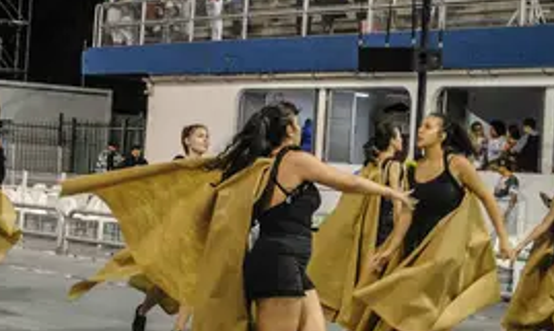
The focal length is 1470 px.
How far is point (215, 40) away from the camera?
2979cm

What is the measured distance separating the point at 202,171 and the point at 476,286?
2657 millimetres

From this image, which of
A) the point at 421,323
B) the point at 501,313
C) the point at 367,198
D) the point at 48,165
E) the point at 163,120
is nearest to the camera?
the point at 421,323

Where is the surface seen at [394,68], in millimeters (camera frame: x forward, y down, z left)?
(23457, -1549, -1877)

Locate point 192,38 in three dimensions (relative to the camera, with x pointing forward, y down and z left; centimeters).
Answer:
(3047, -266, 176)

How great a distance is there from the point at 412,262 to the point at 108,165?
24.2 meters

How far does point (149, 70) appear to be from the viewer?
104ft

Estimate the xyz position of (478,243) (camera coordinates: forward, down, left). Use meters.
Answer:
(9.86, 0.52, -1.35)

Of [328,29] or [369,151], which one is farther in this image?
[328,29]

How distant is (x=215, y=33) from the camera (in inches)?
1178

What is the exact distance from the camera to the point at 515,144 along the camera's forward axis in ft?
79.9

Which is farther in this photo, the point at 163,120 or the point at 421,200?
the point at 163,120

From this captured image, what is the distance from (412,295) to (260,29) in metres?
19.4

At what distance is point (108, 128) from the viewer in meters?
38.7

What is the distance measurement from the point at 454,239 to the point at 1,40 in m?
50.8

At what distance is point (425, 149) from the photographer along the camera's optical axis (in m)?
9.90

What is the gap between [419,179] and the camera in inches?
391

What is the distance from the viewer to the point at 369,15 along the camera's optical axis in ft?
85.7

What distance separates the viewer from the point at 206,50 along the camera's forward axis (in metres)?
29.9

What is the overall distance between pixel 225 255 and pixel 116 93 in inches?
2155

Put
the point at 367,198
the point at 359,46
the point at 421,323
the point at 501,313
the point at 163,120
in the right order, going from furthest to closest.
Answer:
the point at 163,120 > the point at 359,46 > the point at 501,313 > the point at 367,198 > the point at 421,323

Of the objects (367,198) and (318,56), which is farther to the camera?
(318,56)

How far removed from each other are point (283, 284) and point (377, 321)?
2.79 meters
